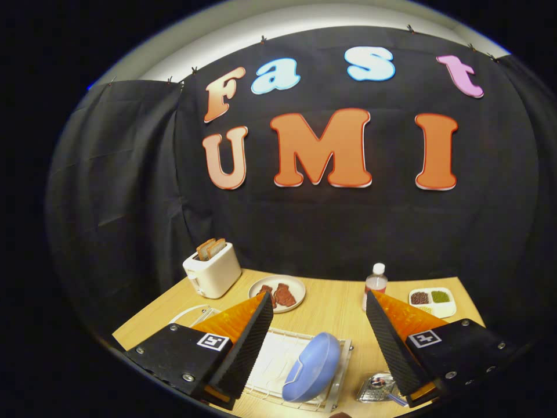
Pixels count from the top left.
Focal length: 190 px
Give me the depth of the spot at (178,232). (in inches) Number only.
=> 36.7
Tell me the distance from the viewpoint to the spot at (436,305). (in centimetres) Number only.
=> 32.0
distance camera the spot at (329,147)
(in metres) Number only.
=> 0.566
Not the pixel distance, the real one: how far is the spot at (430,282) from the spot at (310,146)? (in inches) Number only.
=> 26.7
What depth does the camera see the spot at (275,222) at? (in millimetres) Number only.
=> 736
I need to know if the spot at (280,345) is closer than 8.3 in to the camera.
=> nope
